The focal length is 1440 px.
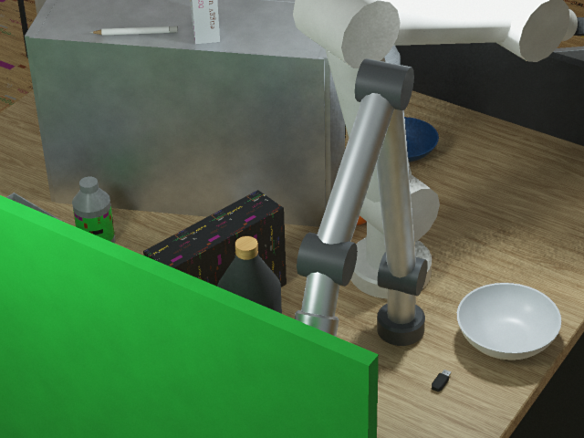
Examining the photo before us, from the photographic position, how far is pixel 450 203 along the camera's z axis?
2.493m

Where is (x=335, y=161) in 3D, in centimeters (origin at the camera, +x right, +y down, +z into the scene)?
(7.3, -9.6, 242.5)

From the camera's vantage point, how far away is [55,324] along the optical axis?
1.800 meters

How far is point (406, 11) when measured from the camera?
78.65 inches

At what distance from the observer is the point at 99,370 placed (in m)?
1.802

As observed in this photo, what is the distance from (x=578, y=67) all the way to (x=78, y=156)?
88.5cm

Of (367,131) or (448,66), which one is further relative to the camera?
(448,66)

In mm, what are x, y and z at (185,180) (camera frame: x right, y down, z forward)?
(-180, -66, 2436)

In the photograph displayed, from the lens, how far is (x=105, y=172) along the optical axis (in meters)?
2.456

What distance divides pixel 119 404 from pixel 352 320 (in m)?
0.550

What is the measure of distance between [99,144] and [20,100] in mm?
419

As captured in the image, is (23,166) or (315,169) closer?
(315,169)

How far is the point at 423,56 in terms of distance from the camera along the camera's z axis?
2.707 meters

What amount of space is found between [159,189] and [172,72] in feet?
0.799

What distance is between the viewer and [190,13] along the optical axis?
2358 mm

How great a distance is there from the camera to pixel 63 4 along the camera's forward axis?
2392 mm

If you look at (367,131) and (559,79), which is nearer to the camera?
(367,131)
